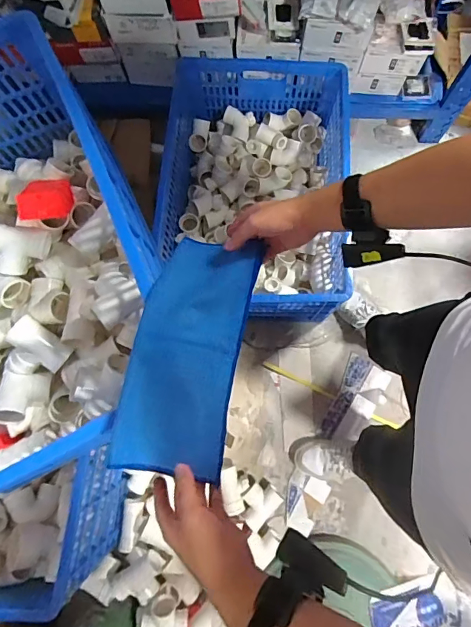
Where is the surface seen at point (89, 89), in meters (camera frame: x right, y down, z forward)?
(-0.437, -0.689, 1.248)

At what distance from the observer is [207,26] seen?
1017 millimetres

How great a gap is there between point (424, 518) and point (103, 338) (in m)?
0.597

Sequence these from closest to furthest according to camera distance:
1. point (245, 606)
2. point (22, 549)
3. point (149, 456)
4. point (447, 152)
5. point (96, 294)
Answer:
point (447, 152), point (245, 606), point (149, 456), point (96, 294), point (22, 549)

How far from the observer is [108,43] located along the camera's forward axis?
42.60 inches

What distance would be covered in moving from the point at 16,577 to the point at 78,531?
12.6 cm

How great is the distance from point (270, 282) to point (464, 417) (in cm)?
73.8

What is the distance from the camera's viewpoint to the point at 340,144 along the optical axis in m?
1.148

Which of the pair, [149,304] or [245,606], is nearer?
[245,606]

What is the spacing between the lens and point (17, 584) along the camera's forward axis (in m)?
1.013

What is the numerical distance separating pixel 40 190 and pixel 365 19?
0.844 metres

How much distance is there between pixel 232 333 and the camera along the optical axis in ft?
1.935

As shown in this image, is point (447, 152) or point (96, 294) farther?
point (96, 294)

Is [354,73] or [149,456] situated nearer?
[149,456]

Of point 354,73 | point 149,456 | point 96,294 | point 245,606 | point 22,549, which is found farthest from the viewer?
point 354,73

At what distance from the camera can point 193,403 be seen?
579 millimetres

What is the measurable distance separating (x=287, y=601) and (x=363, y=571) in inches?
38.05

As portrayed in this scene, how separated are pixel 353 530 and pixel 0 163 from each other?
50.21 inches

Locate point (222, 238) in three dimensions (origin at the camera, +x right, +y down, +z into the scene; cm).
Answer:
(-3.4, -24.1, 128.4)

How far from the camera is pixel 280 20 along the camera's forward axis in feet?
3.410

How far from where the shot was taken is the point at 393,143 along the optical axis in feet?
4.573

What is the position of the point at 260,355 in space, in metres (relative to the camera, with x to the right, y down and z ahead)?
(0.086, 0.106, 1.382)

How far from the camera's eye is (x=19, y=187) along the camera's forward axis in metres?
0.929
